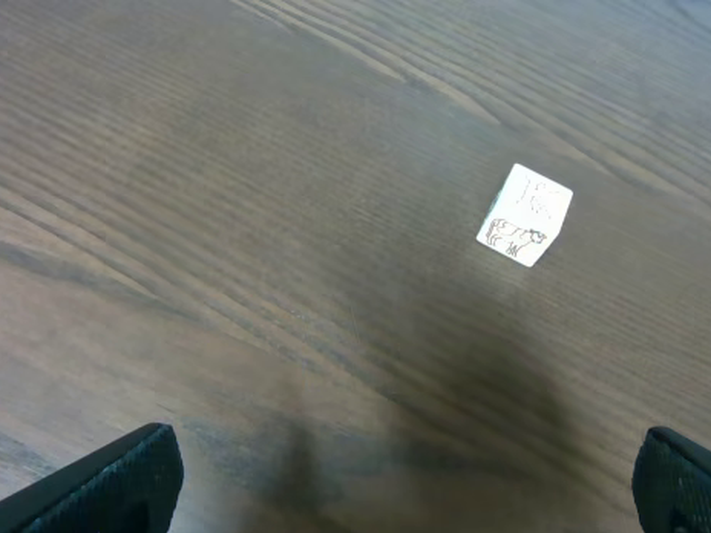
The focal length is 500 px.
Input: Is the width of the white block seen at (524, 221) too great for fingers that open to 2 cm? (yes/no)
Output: Yes
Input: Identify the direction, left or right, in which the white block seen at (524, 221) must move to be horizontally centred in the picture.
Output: Left
